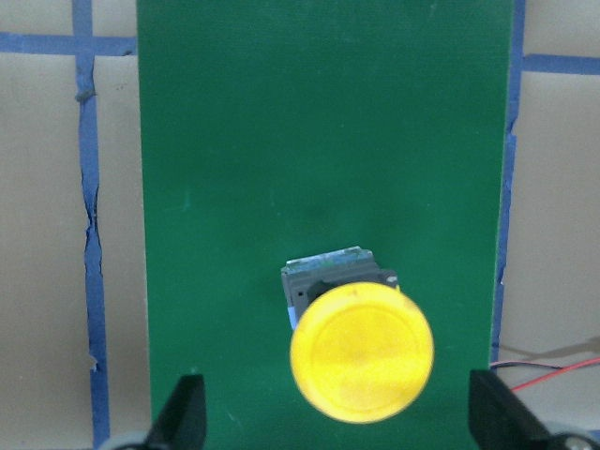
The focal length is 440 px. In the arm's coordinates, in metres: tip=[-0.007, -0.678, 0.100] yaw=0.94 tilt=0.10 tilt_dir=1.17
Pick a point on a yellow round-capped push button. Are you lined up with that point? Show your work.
Yellow round-capped push button: pixel (361, 352)
Going straight down, the gripper lands at: (333, 382)
Error right in the image ≈ 0.004 m
Error up in the image ≈ 0.024 m
Image right, in the arm's axes = (cos(yaw), sin(yaw)) = (cos(0.94), sin(0.94)) = (0.590, 0.808)
Image up, in the arm's axes = (-sin(yaw), cos(yaw)) = (-0.808, 0.590)
Move = error right * image right + error up * image up = 0.004 * (0.590, 0.808) + 0.024 * (-0.808, 0.590) = (-0.017, 0.017) m
Target = tip + move = (-0.007, -0.678) + (-0.017, 0.017) = (-0.024, -0.661) m
Length of the move = sqrt((-0.017)^2 + 0.017^2) = 0.024 m
Lined up (within 0.02 m)? 0.024 >= 0.02, so no
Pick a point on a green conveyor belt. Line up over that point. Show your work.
Green conveyor belt: pixel (320, 142)
Going straight down, the gripper lands at: (333, 382)
Error right in the image ≈ 0.001 m
Error up in the image ≈ 0.091 m
Image right, in the arm's axes = (cos(yaw), sin(yaw)) = (cos(0.94), sin(0.94)) = (0.590, 0.808)
Image up, in the arm's axes = (-sin(yaw), cos(yaw)) = (-0.808, 0.590)
Move = error right * image right + error up * image up = 0.001 * (0.590, 0.808) + 0.091 * (-0.808, 0.590) = (-0.073, 0.054) m
Target = tip + move = (-0.007, -0.678) + (-0.073, 0.054) = (-0.080, -0.624) m
Length of the move = sqrt((-0.073)^2 + 0.054^2) = 0.091 m
Lined up before moving (within 0.02 m)? 0.091 >= 0.02, so no
